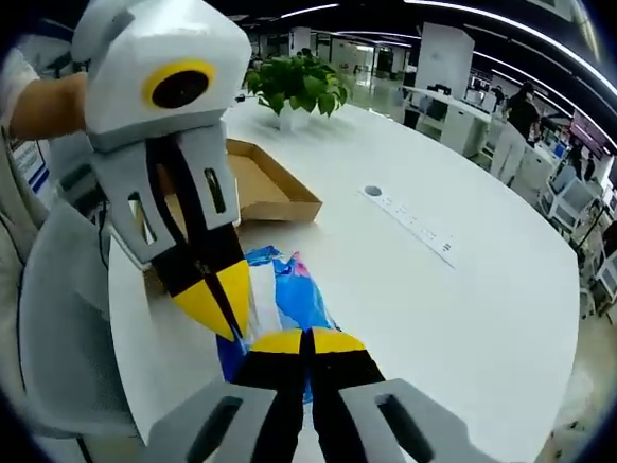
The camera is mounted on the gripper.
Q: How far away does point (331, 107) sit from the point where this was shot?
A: 64.1 centimetres.
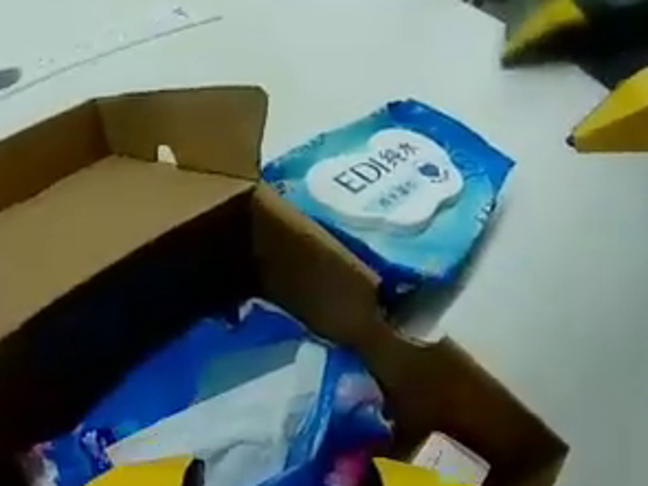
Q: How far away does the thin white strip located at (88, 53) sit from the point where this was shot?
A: 37.8 centimetres.
